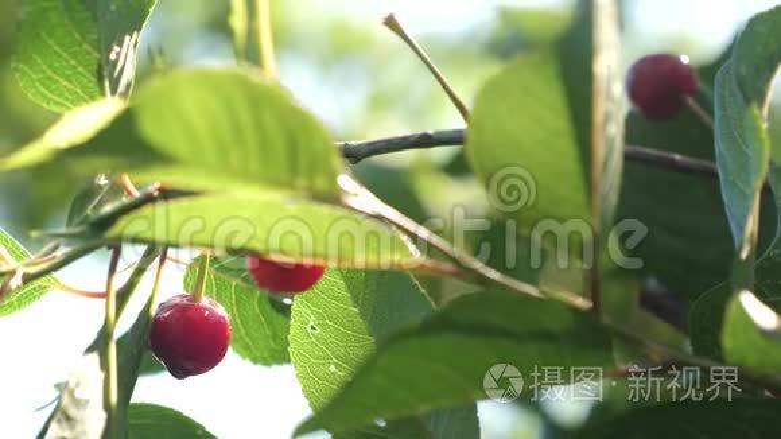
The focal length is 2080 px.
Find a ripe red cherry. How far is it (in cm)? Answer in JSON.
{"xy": [189, 335], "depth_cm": 45.9}
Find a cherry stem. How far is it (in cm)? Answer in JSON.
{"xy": [427, 62], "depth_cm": 46.4}
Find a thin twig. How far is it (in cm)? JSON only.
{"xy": [461, 138], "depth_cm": 46.5}
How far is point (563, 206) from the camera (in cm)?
35.6
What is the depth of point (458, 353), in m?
0.346
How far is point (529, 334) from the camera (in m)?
0.350
